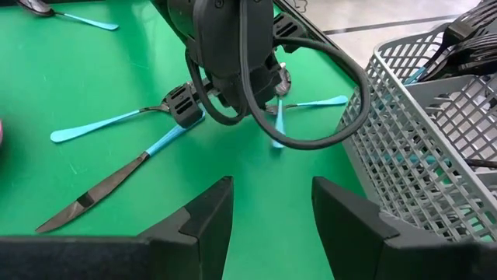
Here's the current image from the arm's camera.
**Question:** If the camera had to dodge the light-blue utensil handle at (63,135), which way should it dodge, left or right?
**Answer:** right

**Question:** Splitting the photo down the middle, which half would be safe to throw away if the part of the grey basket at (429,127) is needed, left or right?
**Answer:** left

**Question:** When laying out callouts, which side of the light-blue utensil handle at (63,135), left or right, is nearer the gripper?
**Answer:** right

